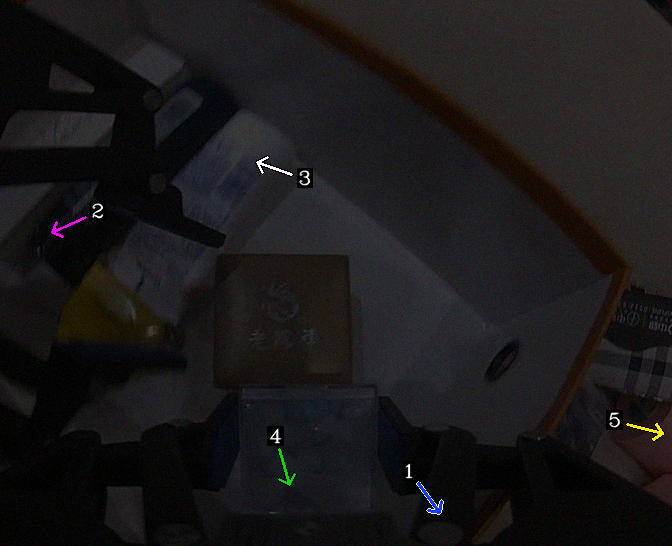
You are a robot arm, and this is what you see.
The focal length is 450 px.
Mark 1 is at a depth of 6.2 cm.
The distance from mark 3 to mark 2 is 11.8 cm.
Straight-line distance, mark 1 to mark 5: 26.1 cm.
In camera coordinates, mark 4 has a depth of 11.8 cm.
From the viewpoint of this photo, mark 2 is 19.7 cm away.
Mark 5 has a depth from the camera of 22.0 cm.
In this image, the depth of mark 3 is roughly 24.0 cm.
